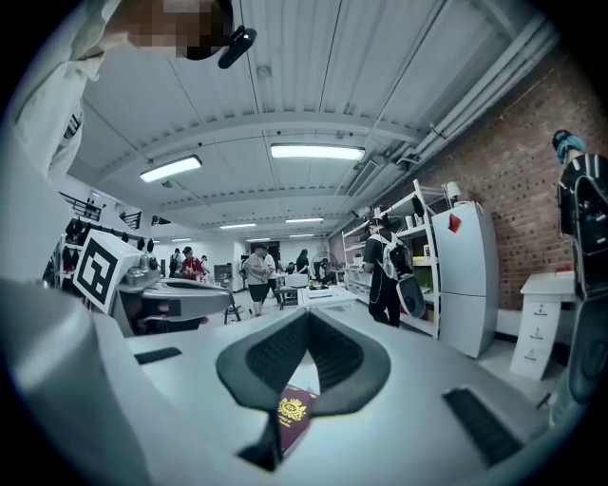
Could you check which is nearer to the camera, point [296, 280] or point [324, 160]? Point [324, 160].
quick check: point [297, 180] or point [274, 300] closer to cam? Point [297, 180].
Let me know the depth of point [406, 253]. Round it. About 1.4 meters.
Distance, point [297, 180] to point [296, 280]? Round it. About 2.2 meters.
